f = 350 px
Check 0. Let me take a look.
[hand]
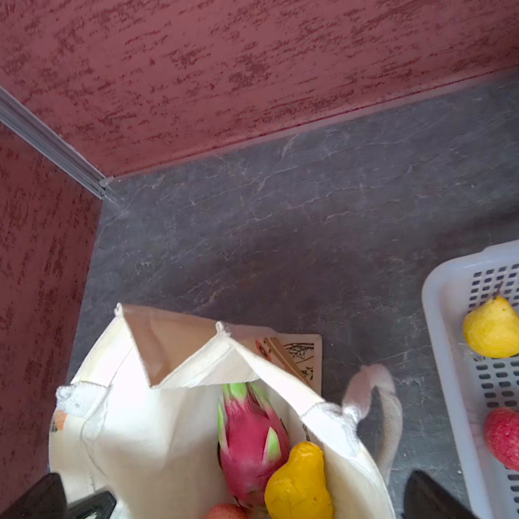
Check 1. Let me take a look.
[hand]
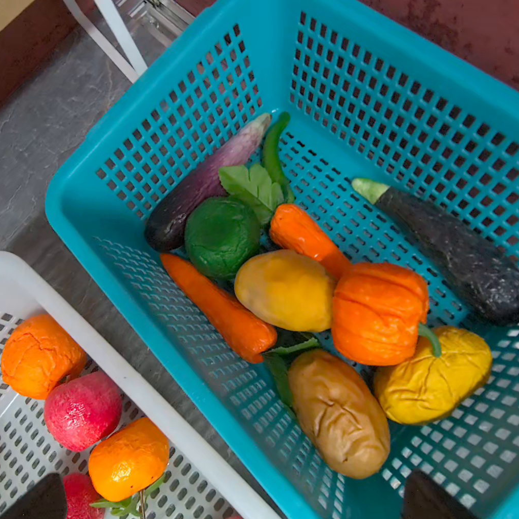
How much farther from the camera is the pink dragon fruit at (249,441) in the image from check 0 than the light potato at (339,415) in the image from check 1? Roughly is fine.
16 centimetres
